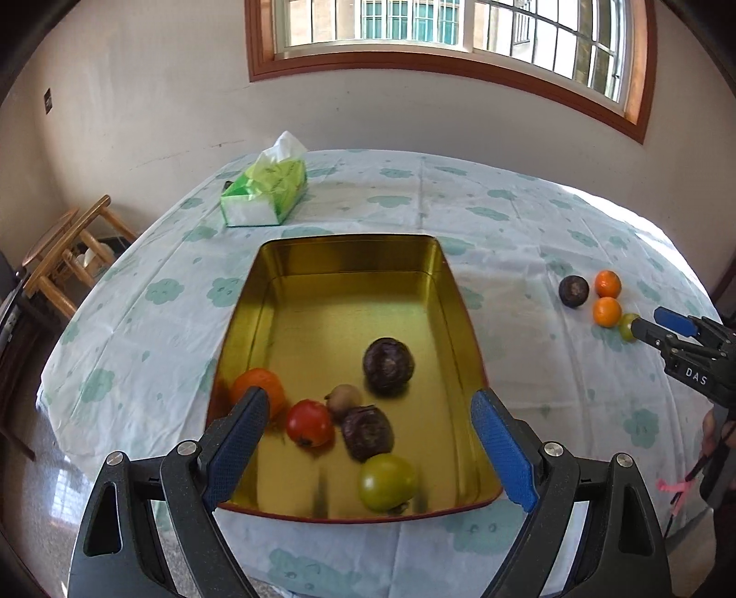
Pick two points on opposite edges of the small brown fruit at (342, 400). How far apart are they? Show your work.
Actual size ≈ 2.5 cm
Edges: (329, 411), (357, 388)
Size in the image = √((357 - 329)² + (411 - 388)²) = 36 px
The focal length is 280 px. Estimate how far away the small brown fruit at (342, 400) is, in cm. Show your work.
Distance = focal length × actual size / size in the image = 280 × 2.5 / 36 = 19.4 cm
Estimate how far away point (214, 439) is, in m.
0.072
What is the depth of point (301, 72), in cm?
68.3
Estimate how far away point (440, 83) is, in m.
0.665
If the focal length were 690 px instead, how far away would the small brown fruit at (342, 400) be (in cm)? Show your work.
Distance = focal length × actual size / size in the image = 690 × 2.5 / 36 = 47.9 cm
